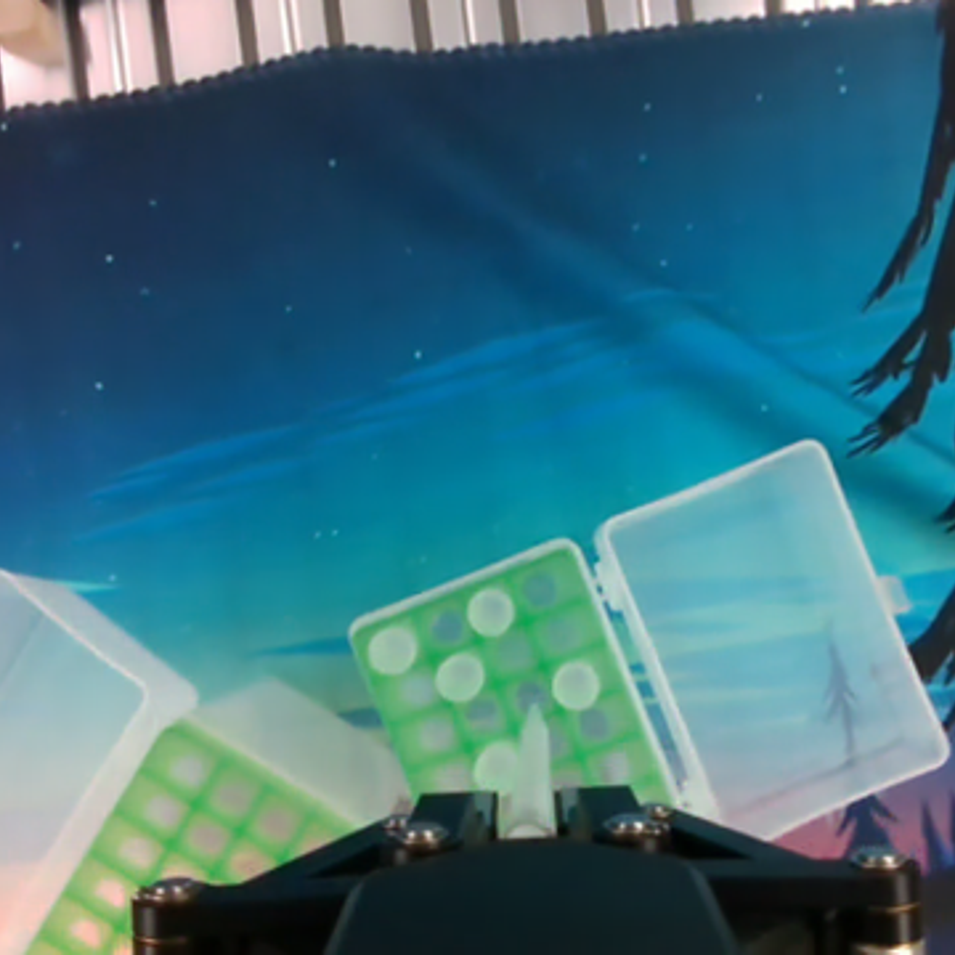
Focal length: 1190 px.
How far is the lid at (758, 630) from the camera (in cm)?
54.1
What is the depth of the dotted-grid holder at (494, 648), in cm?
41.6
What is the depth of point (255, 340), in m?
0.552
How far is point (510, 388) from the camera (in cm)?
54.9
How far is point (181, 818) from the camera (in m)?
0.417
